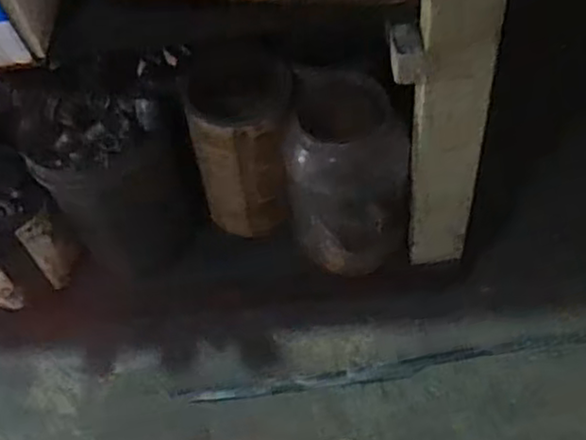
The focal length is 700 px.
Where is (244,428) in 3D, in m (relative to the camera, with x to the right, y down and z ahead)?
(-0.062, 0.269, 0.901)

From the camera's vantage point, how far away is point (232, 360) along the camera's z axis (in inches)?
38.84

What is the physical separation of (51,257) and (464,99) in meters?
0.564

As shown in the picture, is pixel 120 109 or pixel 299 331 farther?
pixel 299 331

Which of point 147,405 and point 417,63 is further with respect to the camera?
point 147,405

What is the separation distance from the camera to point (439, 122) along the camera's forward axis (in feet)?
2.316

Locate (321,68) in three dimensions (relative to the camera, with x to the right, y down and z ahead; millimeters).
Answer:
(31, -167, 776)

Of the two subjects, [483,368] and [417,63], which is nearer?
[417,63]

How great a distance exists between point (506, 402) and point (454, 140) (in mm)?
375

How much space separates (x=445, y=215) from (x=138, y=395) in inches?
18.67

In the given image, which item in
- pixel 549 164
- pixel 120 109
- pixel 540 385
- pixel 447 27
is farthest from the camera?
pixel 549 164

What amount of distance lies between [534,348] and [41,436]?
66.5 centimetres

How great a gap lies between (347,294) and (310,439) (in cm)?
20.2

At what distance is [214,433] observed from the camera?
897 millimetres

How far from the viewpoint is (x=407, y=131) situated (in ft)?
2.559

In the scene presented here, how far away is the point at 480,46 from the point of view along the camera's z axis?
632mm

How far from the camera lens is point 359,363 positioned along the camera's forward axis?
0.943m

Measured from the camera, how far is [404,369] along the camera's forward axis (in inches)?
36.75

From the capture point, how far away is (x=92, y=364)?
0.964 metres

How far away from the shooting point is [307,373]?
37.36 inches

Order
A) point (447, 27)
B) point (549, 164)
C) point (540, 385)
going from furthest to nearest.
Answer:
point (549, 164) → point (540, 385) → point (447, 27)

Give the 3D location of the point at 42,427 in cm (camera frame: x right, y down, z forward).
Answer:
(-33.5, 27.7, 94.0)

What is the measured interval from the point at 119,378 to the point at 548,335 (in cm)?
58.5
